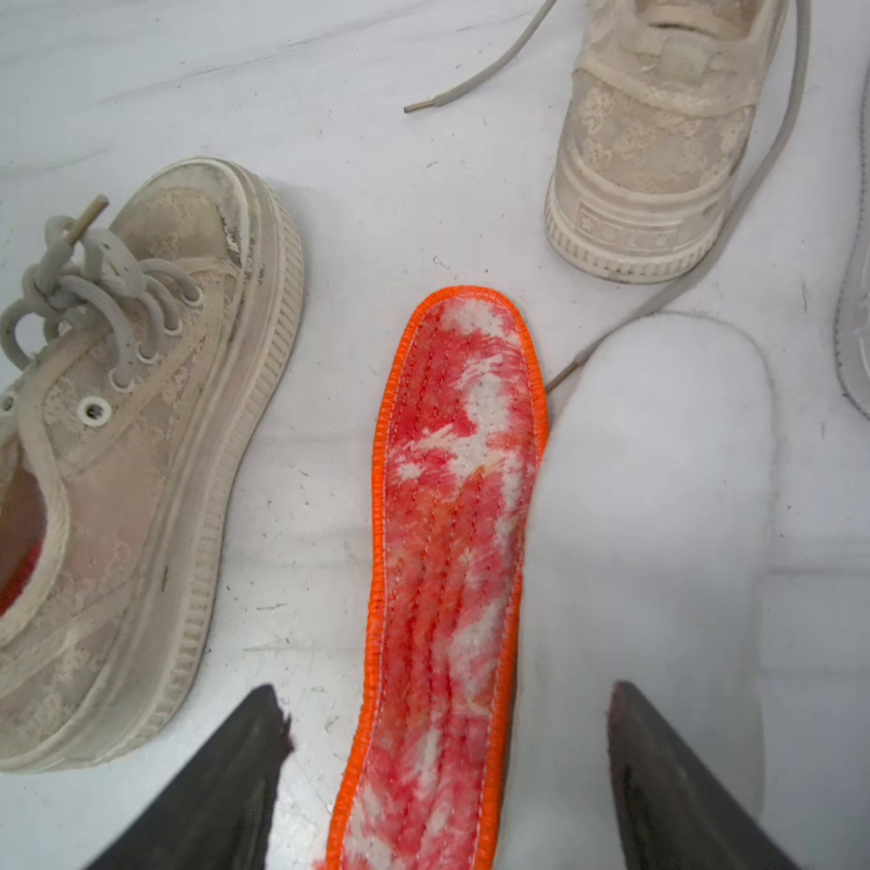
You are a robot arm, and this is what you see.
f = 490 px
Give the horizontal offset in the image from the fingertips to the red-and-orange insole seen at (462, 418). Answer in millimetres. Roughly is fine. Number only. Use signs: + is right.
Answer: 7
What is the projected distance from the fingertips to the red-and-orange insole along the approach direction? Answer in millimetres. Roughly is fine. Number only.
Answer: 124
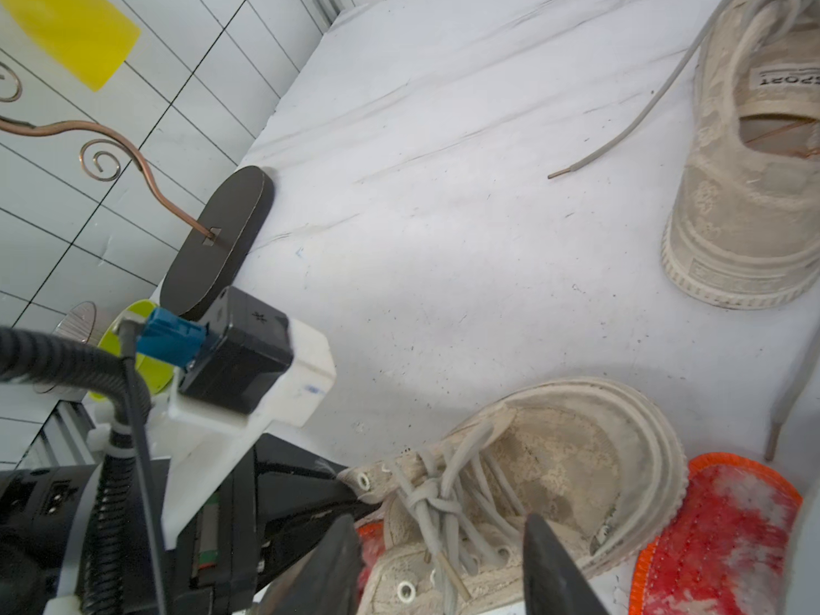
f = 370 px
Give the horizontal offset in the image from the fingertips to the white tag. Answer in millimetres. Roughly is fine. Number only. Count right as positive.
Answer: 198
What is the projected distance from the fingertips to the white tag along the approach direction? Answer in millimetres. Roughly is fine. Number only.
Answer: 169
